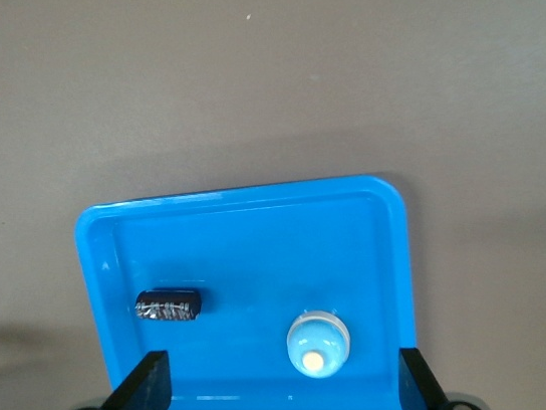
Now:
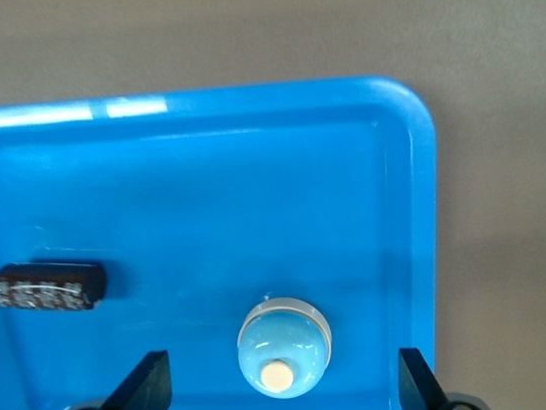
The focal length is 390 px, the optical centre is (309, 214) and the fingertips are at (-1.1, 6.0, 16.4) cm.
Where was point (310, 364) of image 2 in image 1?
[335, 354]
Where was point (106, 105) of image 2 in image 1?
[207, 198]
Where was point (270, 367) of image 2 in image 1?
[309, 356]
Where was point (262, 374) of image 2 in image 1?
[303, 361]
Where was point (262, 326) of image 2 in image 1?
[303, 329]
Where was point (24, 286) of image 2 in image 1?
[155, 305]
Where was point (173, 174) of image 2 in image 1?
[244, 233]
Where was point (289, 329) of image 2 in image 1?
[320, 332]
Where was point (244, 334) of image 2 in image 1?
[291, 335]
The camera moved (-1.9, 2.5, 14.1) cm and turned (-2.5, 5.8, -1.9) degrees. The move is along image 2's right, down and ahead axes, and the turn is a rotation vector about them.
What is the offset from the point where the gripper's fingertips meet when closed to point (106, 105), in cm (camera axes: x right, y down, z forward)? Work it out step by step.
Match in image 1: (207, 198)
Lens distortion: small
With the camera's turn undone = (207, 198) rotated by (2.5, -5.8, 1.9) degrees = (164, 176)
Disparity in y = 176 - 105 = 71 px
Pixels from centre = 176 - 214 = -38 px
Depth = (focal length · move down - pixels from centre · move ahead) / disparity = (390 · 2.5 - (-38) · 14.1) / 71 = (975 - (-535.8)) / 71 = 1510.8 / 71 = 21.3 cm
Right of the camera = (x - centre x) · depth / focal length = (106 - 309) · 21.3 / 390 = -11.1 cm
Down from the camera = (y - centre y) · depth / focal length = (105 - 214) · 21.3 / 390 = -6.0 cm
From the fingertips = (right, down, depth) - fingertips = (-11.1, -6.0, 21.3) - (-1.1, 6.0, 16.4) = (-10.0, -12.0, 4.9) cm
If I closed now, would that point be between the fingertips? no
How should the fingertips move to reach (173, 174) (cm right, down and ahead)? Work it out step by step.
Match in image 1: (244, 233)
Lens distortion: small
With the camera's turn undone = (244, 233) rotated by (2.5, -5.8, 1.9) degrees = (202, 213)
Disparity in y = 213 - 174 = 39 px
Pixels from centre = 213 - 214 = -1 px
Depth = (focal length · move down - pixels from centre · move ahead) / disparity = (390 · 2.5 - (-1) · 14.1) / 39 = (975 - (-14.1)) / 39 = 989.1 / 39 = 25.4 cm
Right of the camera = (x - centre x) · depth / focal length = (173 - 309) · 25.4 / 390 = -8.9 cm
Down from the camera = (y - centre y) · depth / focal length = (174 - 214) · 25.4 / 390 = -2.6 cm
From the fingertips = (right, down, depth) - fingertips = (-8.9, -2.6, 25.4) - (-1.1, 6.0, 16.4) = (-7.8, -8.6, 9.0) cm
If I closed now, would that point be between the fingertips? no
